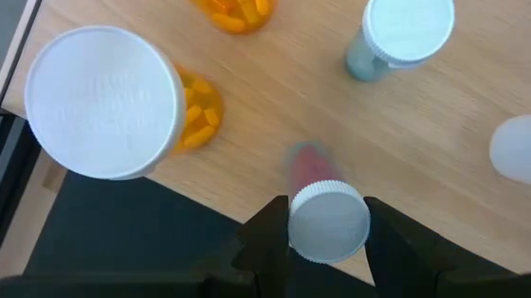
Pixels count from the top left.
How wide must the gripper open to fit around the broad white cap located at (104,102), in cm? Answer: 4.4
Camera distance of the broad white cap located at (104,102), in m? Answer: 0.087
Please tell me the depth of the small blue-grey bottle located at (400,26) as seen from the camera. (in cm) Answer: 8.9
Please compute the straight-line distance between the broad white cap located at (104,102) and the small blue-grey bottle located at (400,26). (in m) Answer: 0.088
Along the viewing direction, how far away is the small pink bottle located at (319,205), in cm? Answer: 9.2
